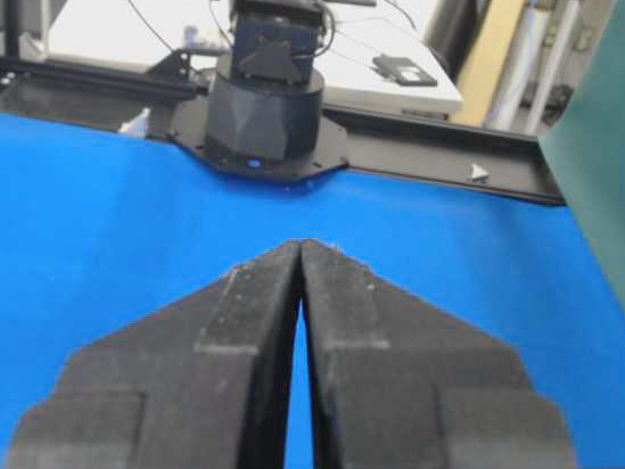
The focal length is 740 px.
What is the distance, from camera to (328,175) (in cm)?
80.1

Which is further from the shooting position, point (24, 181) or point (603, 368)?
point (24, 181)

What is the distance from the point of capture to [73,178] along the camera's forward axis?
0.703 meters

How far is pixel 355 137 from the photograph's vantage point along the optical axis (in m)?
0.911

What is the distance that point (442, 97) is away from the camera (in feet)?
3.562

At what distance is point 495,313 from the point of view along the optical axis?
645 millimetres

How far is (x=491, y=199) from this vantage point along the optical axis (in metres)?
0.824

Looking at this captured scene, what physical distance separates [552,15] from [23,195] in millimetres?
2077

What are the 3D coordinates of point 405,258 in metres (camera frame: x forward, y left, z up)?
(0.692, -0.087, -0.023)

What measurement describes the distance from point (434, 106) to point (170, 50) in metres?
0.388

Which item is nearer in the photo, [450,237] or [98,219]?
[98,219]

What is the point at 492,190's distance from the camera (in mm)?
839

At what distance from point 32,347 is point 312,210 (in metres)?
0.315

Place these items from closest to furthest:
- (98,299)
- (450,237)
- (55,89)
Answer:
(98,299)
(450,237)
(55,89)

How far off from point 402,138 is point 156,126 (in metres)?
0.305

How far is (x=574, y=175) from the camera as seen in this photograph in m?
0.769

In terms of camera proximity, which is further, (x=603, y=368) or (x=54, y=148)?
(x=54, y=148)

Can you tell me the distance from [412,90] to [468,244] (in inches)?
16.66

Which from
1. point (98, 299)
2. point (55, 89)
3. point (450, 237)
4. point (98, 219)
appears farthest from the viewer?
point (55, 89)

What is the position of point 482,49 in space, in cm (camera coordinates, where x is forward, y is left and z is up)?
(206.8, -47.4, 51.7)

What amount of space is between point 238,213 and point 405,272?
167 mm

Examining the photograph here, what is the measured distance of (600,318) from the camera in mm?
668

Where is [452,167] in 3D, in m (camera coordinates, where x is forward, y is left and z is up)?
(0.885, -0.167, 0.080)
